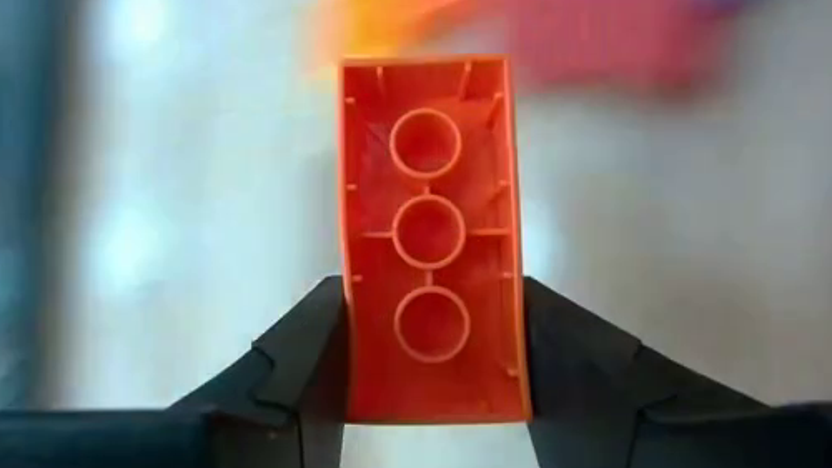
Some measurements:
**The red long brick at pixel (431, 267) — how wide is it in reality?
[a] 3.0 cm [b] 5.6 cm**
a

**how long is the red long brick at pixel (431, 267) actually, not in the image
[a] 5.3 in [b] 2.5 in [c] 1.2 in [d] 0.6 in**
b

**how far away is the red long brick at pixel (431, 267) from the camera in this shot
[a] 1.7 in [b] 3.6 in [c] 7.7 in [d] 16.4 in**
b

